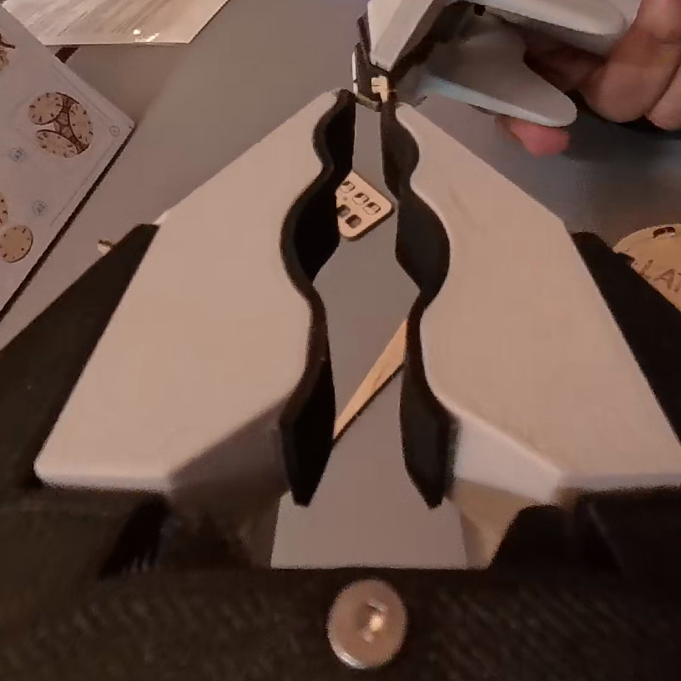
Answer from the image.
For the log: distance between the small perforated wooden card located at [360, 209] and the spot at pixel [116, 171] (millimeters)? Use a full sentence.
The segment joining the small perforated wooden card located at [360, 209] and the spot at pixel [116, 171] has a length of 160 millimeters.

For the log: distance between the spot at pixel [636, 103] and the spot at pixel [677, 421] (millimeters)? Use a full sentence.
The segment joining the spot at pixel [636, 103] and the spot at pixel [677, 421] has a length of 173 millimeters.

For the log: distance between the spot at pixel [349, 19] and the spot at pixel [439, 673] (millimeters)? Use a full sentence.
The segment joining the spot at pixel [349, 19] and the spot at pixel [439, 673] has a length of 393 millimeters.

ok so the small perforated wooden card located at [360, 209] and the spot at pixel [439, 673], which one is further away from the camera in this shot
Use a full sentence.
Between the small perforated wooden card located at [360, 209] and the spot at pixel [439, 673], the more distant from the lens is the small perforated wooden card located at [360, 209].

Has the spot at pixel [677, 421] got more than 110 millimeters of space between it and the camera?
No

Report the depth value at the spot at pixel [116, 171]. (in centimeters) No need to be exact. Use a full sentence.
Along the camera's viewing axis, the spot at pixel [116, 171] is 37 centimeters out.

